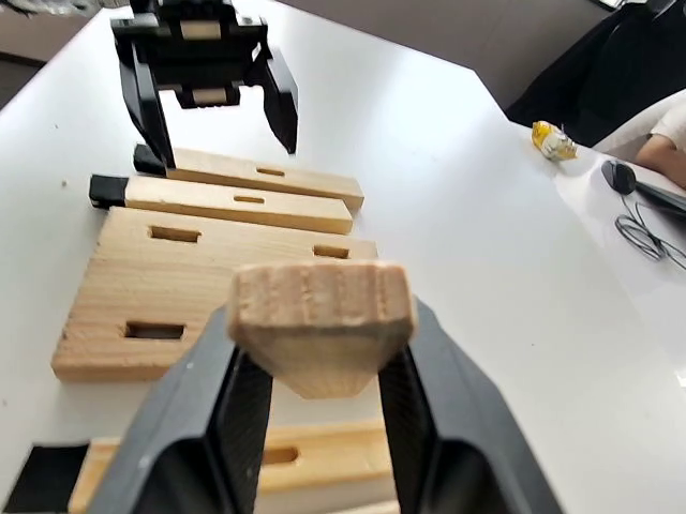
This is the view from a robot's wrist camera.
(1) Which way should a virtual pan shift the view, left or right, so that the board at pixel column 161, row 267 drifts toward the centre?
Solution: left
(2) Should a rope on the computer mouse at pixel column 617, row 174 be pulled leftwards to centre it in the frame?
Solution: yes
